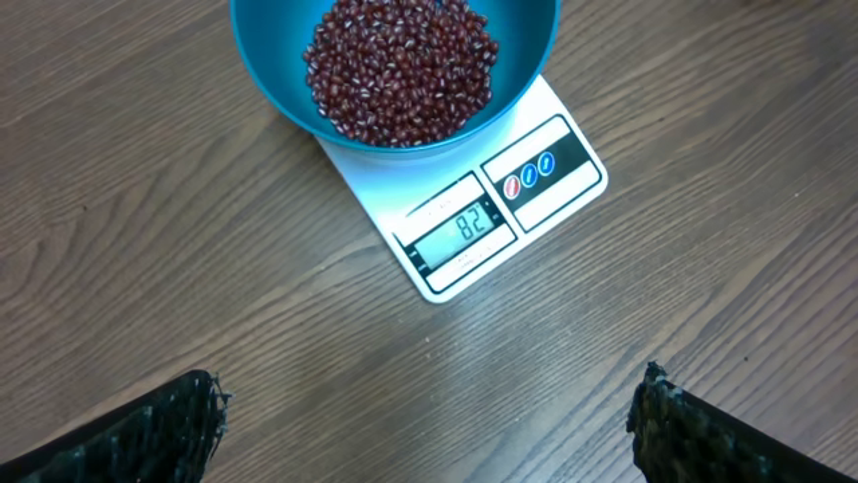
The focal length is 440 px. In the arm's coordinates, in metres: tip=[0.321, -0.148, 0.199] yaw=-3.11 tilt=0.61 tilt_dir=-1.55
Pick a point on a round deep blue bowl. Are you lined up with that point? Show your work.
Round deep blue bowl: pixel (272, 22)
Spot straight below the gripper: (426, 338)
Error right in the image ≈ -0.089 m
Error up in the image ≈ 0.182 m
Image right, in the arm's axes = (cos(yaw), sin(yaw)) = (cos(-3.11), sin(-3.11)) = (-1.000, -0.032)
Image up, in the arm's axes = (-sin(yaw), cos(yaw)) = (0.032, -1.000)
Move = error right · image right + error up · image up = -0.089 · (-1.000, -0.032) + 0.182 · (0.032, -1.000) = (0.095, -0.179) m
Goal = tip + move = (0.321, -0.148) + (0.095, -0.179) = (0.416, -0.327) m
Length of the move = √(0.095² + (-0.179)²) = 0.203 m
Lined up (within 0.02 m)? 0.203 ≥ 0.02, so no
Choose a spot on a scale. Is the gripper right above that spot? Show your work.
Scale: pixel (463, 200)
Spot straight below the gripper: (426, 338)
Error right in the image ≈ 0.024 m
Error up in the image ≈ 0.091 m
Image right, in the arm's axes = (cos(yaw), sin(yaw)) = (cos(-3.11), sin(-3.11)) = (-1.000, -0.032)
Image up, in the arm's axes = (-sin(yaw), cos(yaw)) = (0.032, -1.000)
Move = error right · image right + error up · image up = 0.024 · (-1.000, -0.032) + 0.091 · (0.032, -1.000) = (-0.021, -0.092) m
Goal = tip + move = (0.321, -0.148) + (-0.021, -0.092) = (0.300, -0.240) m
Length of the move = √((-0.021)² + (-0.092)²) = 0.094 m
Lined up (within 0.02 m)? 0.094 ≥ 0.02, so no
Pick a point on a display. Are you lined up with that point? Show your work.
Display: pixel (469, 226)
Spot straight below the gripper: (426, 338)
Error right in the image ≈ 0.028 m
Error up in the image ≈ 0.074 m
Image right, in the arm's axes = (cos(yaw), sin(yaw)) = (cos(-3.11), sin(-3.11)) = (-1.000, -0.032)
Image up, in the arm's axes = (-sin(yaw), cos(yaw)) = (0.032, -1.000)
Move = error right · image right + error up · image up = 0.028 · (-1.000, -0.032) + 0.074 · (0.032, -1.000) = (-0.026, -0.075) m
Goal = tip + move = (0.321, -0.148) + (-0.026, -0.075) = (0.295, -0.223) m
Length of the move = √((-0.026)² + (-0.075)²) = 0.079 m
Lined up (within 0.02 m)? 0.079 ≥ 0.02, so no
